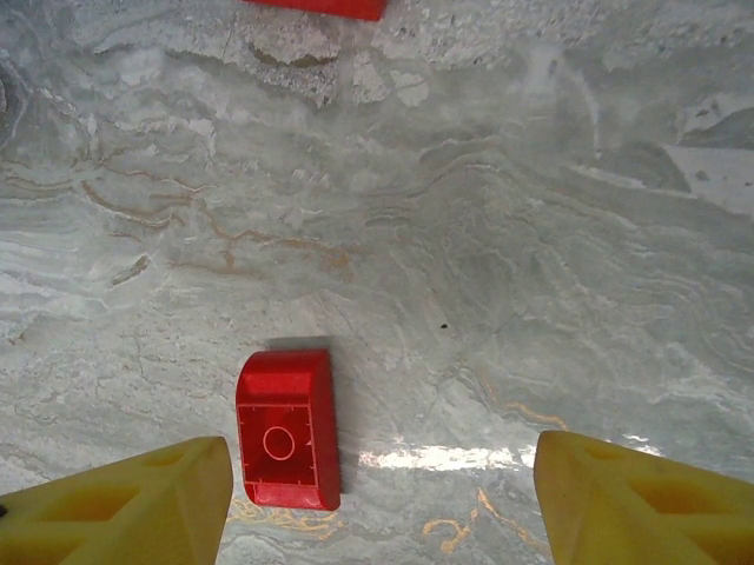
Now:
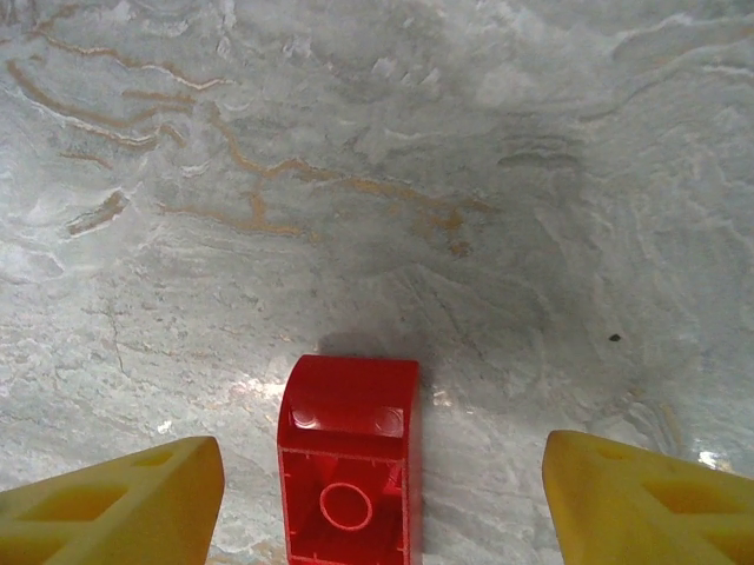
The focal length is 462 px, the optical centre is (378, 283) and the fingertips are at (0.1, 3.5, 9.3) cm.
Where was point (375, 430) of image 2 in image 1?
[295, 390]
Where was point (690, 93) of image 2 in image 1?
[463, 179]
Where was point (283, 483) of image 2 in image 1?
[239, 429]
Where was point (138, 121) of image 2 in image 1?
[158, 212]
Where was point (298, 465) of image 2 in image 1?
[249, 417]
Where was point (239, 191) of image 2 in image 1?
[218, 250]
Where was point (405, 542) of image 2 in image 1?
[314, 461]
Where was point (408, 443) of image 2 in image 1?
[312, 394]
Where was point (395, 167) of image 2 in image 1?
[308, 231]
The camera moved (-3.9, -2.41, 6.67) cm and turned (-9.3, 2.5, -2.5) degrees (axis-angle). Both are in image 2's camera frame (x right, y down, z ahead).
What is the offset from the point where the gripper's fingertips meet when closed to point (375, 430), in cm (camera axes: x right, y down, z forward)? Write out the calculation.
Match in image 1: (295, 390)
Lens distortion: small
With the camera's turn undone = (295, 390) rotated by (9.3, -2.5, 2.5) degrees = (273, 310)
Shift in y = 310 - 430 = -120 px
Pixels from centre = 310 - 283 = 27 px
Depth = (focal length * move down - pixels from centre * move ahead) / shift = (462 * (-2.41) - 27 * 6.67) / (-120) = (-1113.42 - 180.09) / (-120) = -1293.51 / (-120) = 10.8 cm
Right of the camera = (x - centre x) * depth / focal length = (375 - 378) * 10.8 / 462 = -0.1 cm
Down from the camera = (y - centre y) * depth / focal length = (430 - 283) * 10.8 / 462 = 3.4 cm
From the fingertips = (right, down, depth) - fingertips = (-0.1, 3.4, 10.8) - (0.1, 3.5, 9.3) = (-0.2, -0.1, 1.5) cm
Between the fingers? maybe
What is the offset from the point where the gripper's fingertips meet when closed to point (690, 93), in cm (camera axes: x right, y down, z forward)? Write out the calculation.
Match in image 1: (463, 179)
Lens distortion: small
With the camera's turn undone = (463, 179) rotated by (9.3, -2.5, 2.5) degrees = (452, 101)
Shift in x = 452 - 690 = -238 px
Pixels from centre = 452 - 378 = 74 px
Depth = (focal length * move right - pixels from centre * move ahead) / shift = (462 * (-3.9) - 74 * 6.67) / (-238) = (-1801.8 - 493.58) / (-238) = -2295.38 / (-238) = 9.6 cm
Right of the camera = (x - centre x) * depth / focal length = (690 - 378) * 9.6 / 462 = 6.5 cm
Down from the camera = (y - centre y) * depth / focal length = (93 - 283) * 9.6 / 462 = -3.9 cm
From the fingertips = (right, down, depth) - fingertips = (6.5, -3.9, 9.6) - (0.1, 3.5, 9.3) = (6.4, -7.4, 0.3) cm
Between the fingers? no
